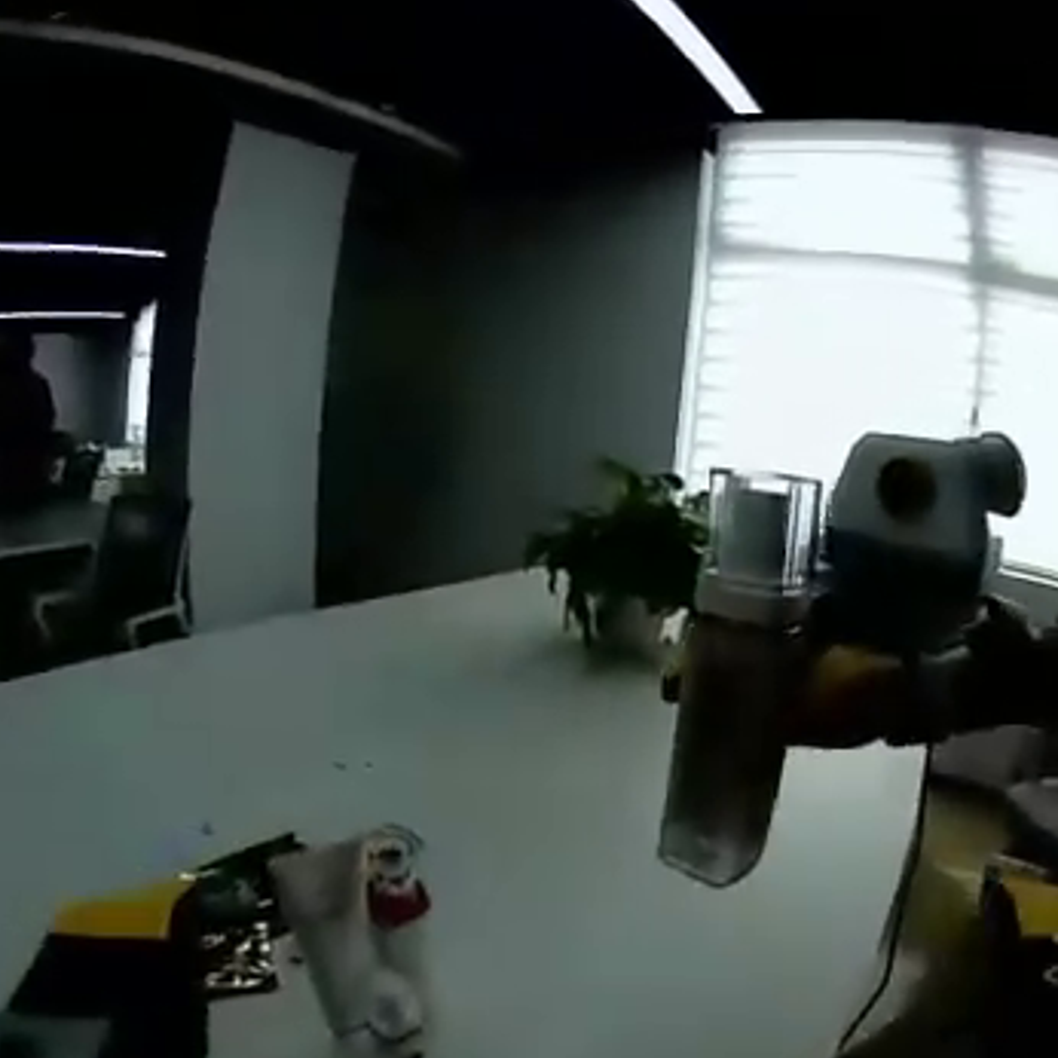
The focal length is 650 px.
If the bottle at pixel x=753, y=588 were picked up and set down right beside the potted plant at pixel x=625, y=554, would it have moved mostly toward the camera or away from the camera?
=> away from the camera
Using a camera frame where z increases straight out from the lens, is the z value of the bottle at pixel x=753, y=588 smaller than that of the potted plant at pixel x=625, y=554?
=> yes
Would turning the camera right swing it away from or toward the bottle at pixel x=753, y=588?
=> toward
